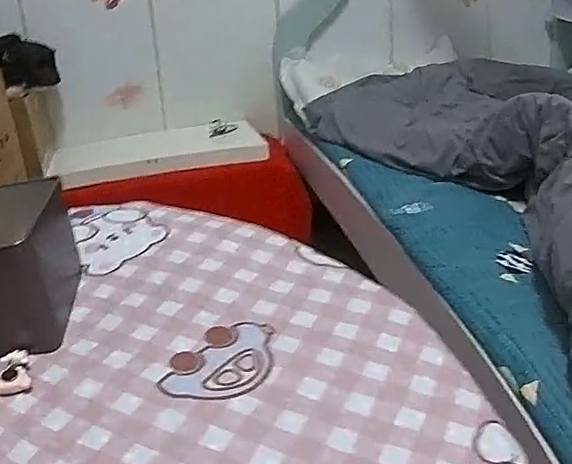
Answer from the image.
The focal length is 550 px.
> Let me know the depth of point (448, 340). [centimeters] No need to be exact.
85 cm.
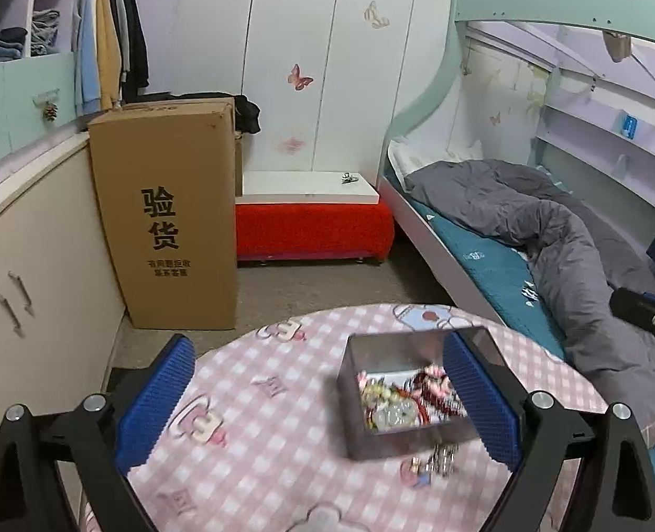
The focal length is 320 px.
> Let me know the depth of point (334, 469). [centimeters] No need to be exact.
23 cm.
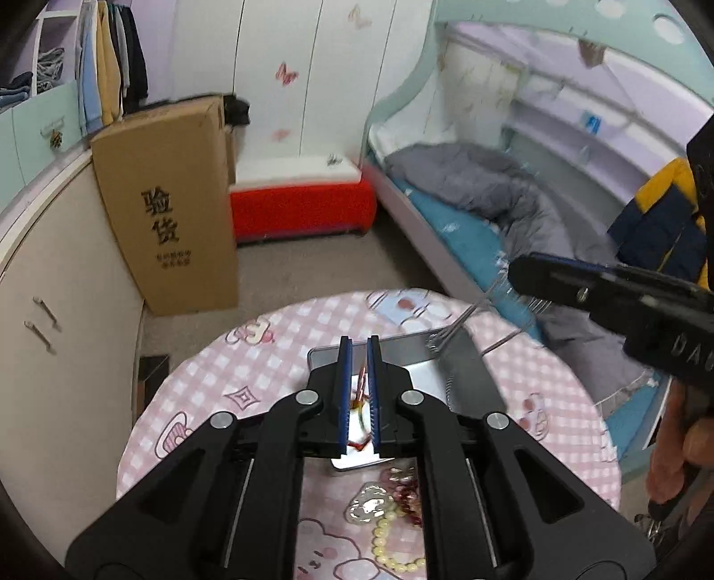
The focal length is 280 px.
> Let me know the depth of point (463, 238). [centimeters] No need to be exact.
101 cm.
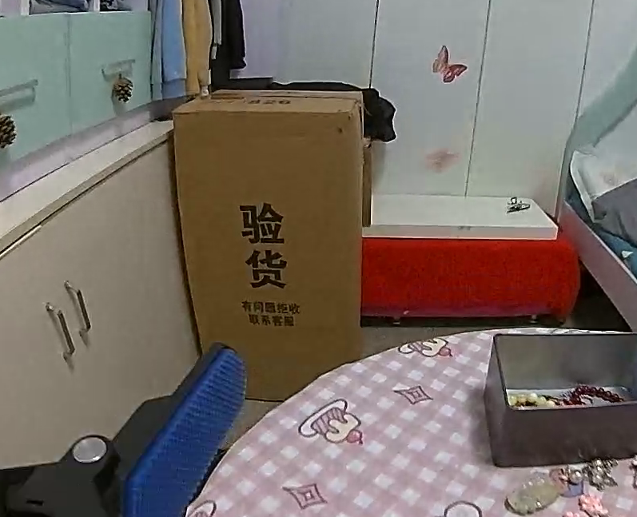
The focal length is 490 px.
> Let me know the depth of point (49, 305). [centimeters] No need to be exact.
70 cm.
